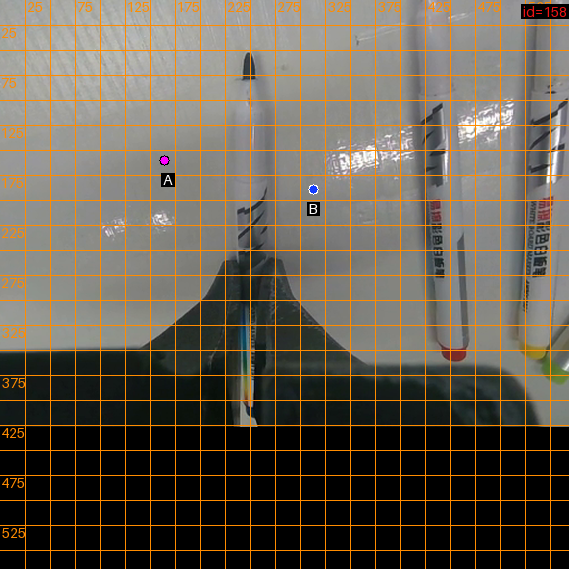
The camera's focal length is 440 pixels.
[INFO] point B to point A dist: 4.6 centimeters.
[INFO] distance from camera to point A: 12.9 centimeters.
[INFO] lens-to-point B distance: 13.4 centimeters.
